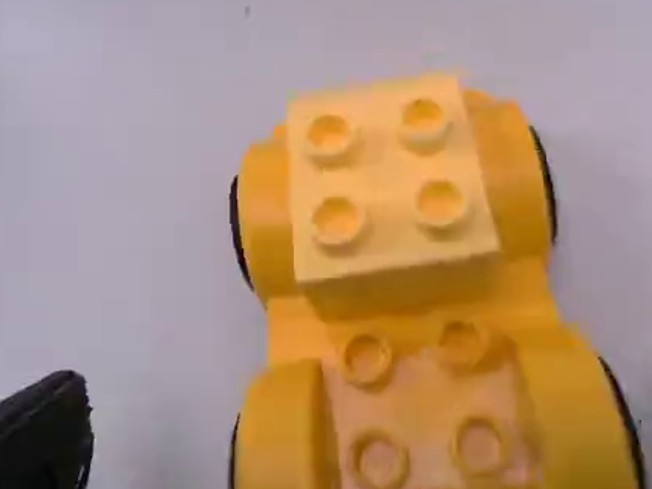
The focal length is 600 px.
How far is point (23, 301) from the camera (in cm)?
14.0
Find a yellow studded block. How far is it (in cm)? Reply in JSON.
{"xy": [387, 181], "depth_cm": 9.8}
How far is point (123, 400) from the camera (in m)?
0.124
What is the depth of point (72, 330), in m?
0.134
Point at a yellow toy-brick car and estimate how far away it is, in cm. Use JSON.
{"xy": [427, 405], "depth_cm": 9.4}
